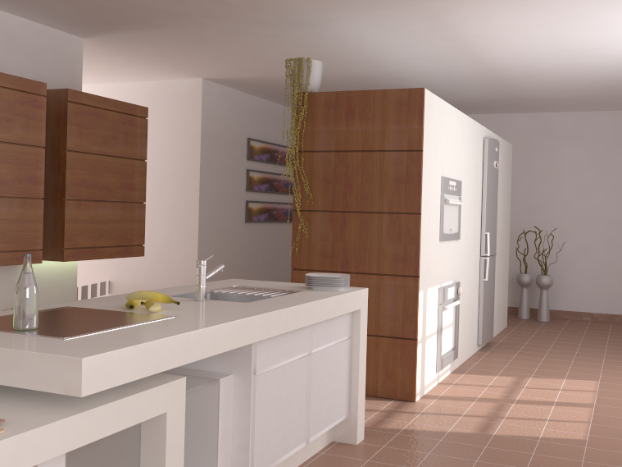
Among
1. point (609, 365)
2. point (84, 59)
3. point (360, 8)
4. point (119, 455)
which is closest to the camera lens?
point (119, 455)

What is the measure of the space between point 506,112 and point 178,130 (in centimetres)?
404

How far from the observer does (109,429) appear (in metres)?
2.03

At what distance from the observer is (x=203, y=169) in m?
7.34

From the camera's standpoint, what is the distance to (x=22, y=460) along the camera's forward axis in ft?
5.72

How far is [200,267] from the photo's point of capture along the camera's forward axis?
10.1ft

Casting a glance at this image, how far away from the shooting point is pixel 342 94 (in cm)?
480

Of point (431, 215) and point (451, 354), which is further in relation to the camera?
point (451, 354)

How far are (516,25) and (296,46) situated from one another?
68.4 inches

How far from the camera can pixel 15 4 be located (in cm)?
480

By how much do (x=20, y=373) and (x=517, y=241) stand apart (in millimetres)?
7351

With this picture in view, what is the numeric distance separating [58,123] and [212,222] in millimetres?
2627

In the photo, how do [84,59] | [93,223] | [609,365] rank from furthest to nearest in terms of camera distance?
[84,59], [609,365], [93,223]

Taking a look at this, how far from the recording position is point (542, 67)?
244 inches

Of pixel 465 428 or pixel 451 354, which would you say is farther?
pixel 451 354

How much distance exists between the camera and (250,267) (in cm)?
831

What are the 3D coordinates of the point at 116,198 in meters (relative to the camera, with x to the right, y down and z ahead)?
(-1.48, -0.27, 5.57)

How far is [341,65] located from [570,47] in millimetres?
1952

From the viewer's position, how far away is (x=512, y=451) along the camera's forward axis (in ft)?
12.1

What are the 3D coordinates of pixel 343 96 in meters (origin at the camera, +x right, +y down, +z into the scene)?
(0.22, -0.91, 4.80)

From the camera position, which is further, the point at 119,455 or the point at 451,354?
the point at 451,354

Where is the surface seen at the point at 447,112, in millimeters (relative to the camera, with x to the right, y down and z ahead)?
(971, -866, 5143)

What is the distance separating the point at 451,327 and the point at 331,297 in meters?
2.32
